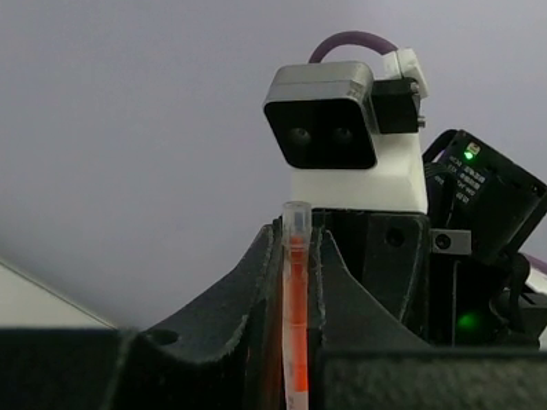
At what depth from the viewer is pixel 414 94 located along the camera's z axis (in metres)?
0.207

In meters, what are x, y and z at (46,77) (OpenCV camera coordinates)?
(-0.310, -0.175, 0.757)

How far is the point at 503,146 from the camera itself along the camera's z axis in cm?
70.3

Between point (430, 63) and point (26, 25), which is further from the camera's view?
point (26, 25)

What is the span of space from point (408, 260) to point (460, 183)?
93mm

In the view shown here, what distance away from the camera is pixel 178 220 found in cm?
78.1

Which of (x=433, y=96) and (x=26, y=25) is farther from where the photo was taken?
(x=26, y=25)

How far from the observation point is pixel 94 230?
0.801 m

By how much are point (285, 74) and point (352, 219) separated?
0.213 ft

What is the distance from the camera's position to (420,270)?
0.632 feet

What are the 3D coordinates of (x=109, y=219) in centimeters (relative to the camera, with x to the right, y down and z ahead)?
(-23.2, 2.0, 79.4)

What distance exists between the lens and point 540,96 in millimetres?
679

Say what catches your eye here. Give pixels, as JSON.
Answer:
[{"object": "thin orange stick", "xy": [294, 365]}]

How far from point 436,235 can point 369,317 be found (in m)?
0.128

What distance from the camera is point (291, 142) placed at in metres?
0.226

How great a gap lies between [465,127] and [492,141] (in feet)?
0.141

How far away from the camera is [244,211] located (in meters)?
0.766

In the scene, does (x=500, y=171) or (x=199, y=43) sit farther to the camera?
(x=199, y=43)
